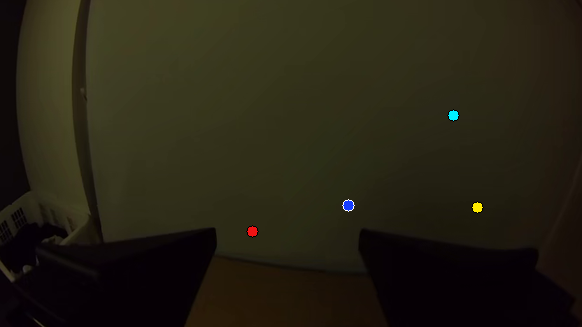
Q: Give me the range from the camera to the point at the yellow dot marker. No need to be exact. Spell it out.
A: five hundred forty-eight millimetres
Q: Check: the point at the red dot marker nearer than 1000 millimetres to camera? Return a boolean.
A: true
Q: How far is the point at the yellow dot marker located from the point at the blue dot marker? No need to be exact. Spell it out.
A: four hundred sixteen millimetres
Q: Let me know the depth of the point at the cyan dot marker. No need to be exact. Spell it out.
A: four hundred seventy-seven millimetres
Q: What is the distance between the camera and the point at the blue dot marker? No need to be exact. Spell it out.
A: five hundred fifty-nine millimetres
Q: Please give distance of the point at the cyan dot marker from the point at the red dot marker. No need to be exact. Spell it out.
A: five hundred seventy-seven millimetres
